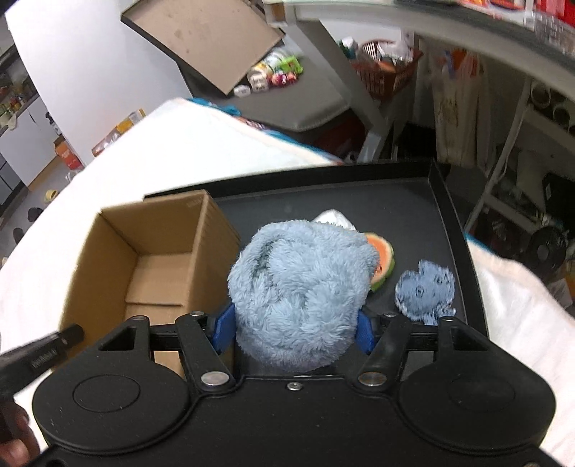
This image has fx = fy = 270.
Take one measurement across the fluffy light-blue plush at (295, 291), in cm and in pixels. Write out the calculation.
Actual span ~ 7.1 cm
Edges: (271, 367), (318, 222)
Span in the image = sqrt((318 - 271)**2 + (367 - 222)**2) = 152 px
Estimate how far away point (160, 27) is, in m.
0.446
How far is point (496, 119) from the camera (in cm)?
37.3
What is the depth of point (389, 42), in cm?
47.3
